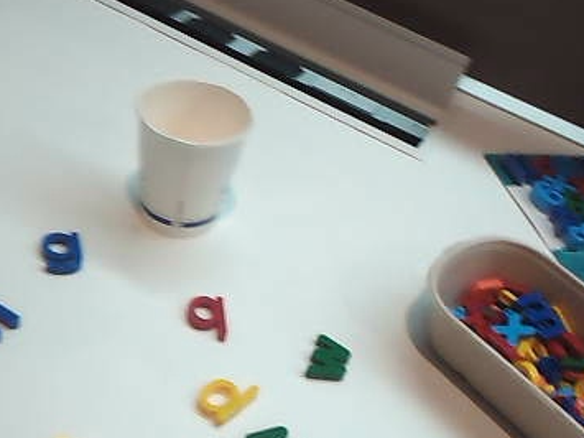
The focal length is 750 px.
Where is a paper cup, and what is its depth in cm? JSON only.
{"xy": [193, 122], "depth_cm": 50.2}
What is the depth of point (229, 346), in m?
0.442
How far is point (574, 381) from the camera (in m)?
0.475
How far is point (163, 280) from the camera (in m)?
0.468
